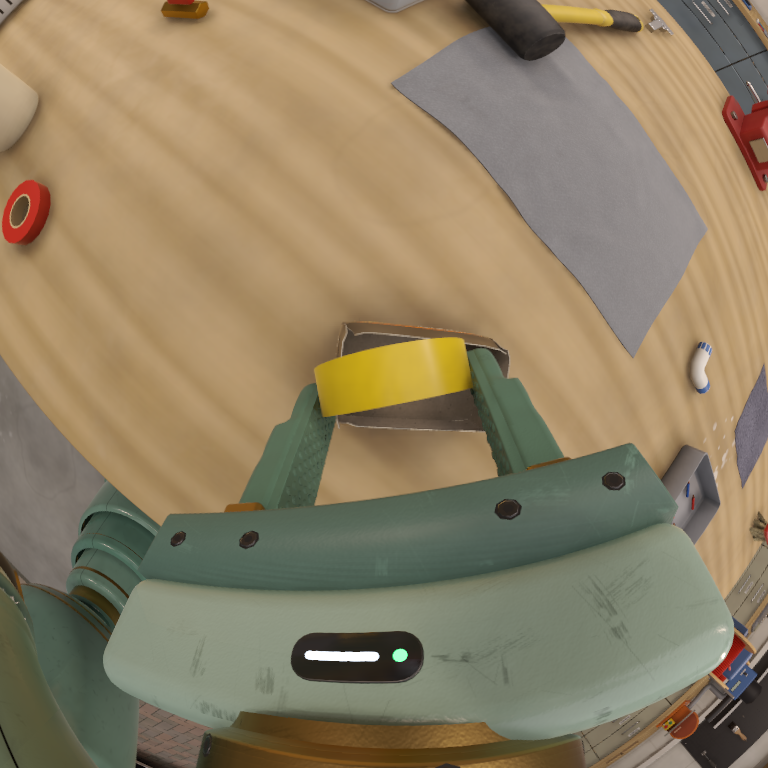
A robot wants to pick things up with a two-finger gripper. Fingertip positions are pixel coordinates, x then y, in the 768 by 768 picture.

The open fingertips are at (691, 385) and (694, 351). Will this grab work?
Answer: No

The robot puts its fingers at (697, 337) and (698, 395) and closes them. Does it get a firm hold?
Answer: Yes

